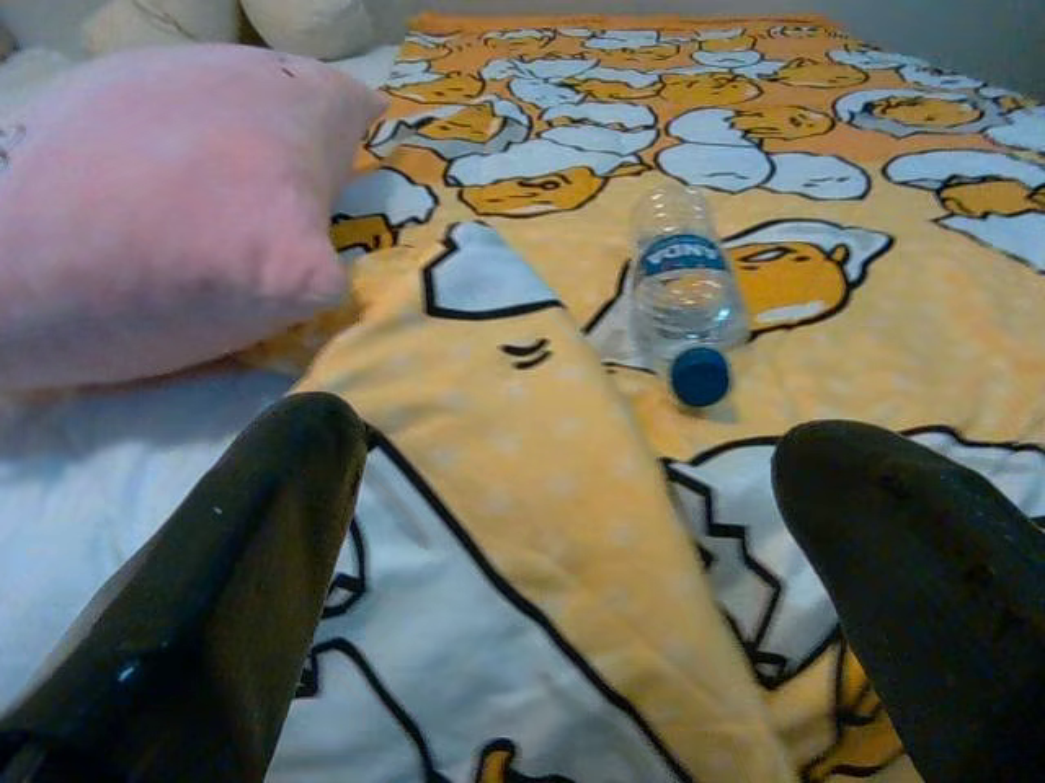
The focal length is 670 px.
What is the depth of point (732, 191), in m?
0.56
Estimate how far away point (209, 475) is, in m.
0.07
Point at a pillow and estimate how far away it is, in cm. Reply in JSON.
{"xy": [172, 178], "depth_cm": 30.2}
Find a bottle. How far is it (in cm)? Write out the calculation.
Position in the image: (688, 309)
Edges: (630, 315), (733, 278)
Apparent span = √((733 − 630)² + (315 − 278)²) = 109 px
Real span ≈ 5.9 cm
Depth = focal length × real span ÷ apparent span = 670 × 5.9 ÷ 109 = 36.3 cm
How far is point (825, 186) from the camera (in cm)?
55.5
